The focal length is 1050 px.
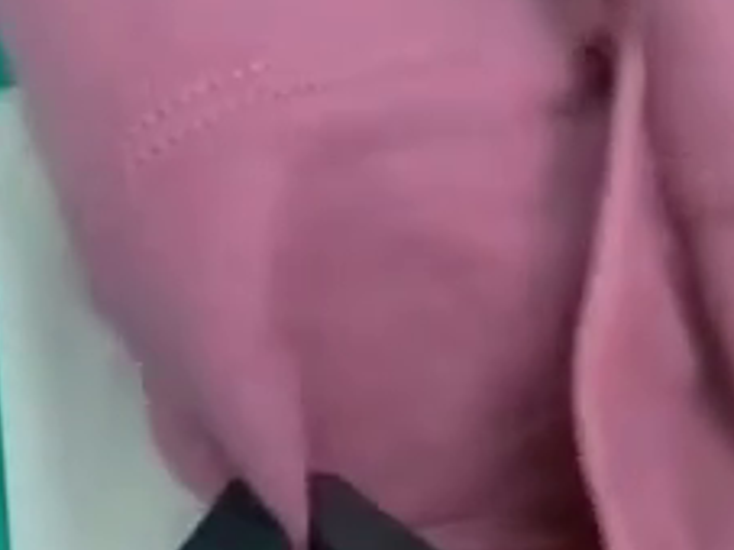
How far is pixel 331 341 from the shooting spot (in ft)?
0.409

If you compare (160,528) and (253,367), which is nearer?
(253,367)

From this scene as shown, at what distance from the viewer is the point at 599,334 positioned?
5.42 inches

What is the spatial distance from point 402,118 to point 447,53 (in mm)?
10

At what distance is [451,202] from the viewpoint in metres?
0.132

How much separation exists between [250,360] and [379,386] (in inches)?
0.77

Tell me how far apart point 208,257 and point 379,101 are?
0.029 meters

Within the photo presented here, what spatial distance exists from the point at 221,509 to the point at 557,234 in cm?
6.4

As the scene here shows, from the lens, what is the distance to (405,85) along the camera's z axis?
0.428 ft

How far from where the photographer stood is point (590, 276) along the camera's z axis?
0.452ft

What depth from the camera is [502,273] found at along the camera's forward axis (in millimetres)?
134

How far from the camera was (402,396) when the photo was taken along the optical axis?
12.8 centimetres

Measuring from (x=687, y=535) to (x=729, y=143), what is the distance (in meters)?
0.051

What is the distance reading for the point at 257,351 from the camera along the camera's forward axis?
0.115 meters

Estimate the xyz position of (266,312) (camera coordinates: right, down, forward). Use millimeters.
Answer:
(-12, 4, 119)

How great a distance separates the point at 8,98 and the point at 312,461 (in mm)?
63

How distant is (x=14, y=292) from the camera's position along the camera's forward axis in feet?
0.457

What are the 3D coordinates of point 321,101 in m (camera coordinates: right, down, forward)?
(-0.006, -0.020, 0.126)

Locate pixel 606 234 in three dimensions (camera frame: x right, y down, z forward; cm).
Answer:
(2.9, -0.5, 13.8)

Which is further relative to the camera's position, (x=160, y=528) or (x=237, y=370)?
(x=160, y=528)
